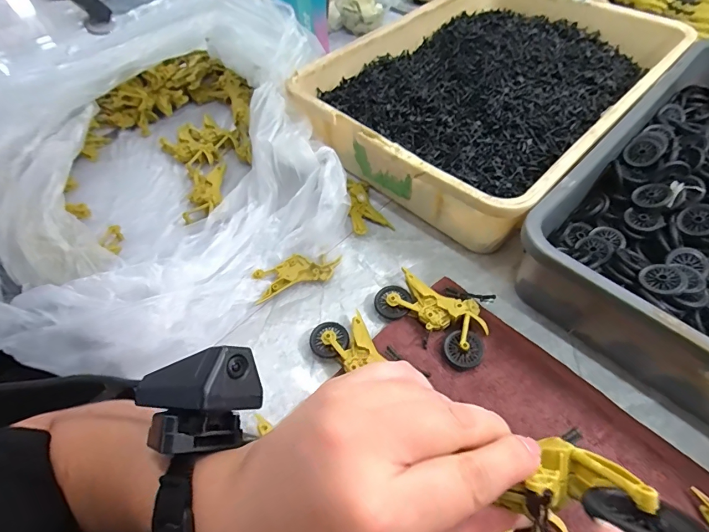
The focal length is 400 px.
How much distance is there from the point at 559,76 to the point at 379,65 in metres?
0.26

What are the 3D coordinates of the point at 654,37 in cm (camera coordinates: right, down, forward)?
(46.5, -35.4, 61.2)

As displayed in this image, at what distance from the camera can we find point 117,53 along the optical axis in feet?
1.53

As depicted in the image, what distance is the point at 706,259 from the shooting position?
0.40 meters

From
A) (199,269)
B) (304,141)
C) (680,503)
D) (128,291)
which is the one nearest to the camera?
(680,503)

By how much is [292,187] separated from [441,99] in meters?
0.25

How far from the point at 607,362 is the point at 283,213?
371 mm

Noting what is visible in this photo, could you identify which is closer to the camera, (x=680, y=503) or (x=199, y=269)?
(x=680, y=503)

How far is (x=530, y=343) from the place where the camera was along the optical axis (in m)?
0.40

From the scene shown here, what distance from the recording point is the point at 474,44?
61.0 cm

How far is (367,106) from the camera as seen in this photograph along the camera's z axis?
0.55 m

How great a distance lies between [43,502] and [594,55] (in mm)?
808

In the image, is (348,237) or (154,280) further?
(348,237)

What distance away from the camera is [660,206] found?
442mm

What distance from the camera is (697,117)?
546 millimetres

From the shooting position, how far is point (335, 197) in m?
0.43

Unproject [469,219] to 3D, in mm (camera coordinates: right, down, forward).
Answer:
(125, -50, 430)

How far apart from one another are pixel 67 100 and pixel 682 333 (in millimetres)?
659

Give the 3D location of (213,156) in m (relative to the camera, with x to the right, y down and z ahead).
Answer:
(-0.200, -0.156, 0.559)

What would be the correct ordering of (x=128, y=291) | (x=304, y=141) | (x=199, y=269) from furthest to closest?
(x=304, y=141), (x=199, y=269), (x=128, y=291)

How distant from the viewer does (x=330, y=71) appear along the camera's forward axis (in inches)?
21.98

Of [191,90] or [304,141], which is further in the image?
[191,90]

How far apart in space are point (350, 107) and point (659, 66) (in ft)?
1.35
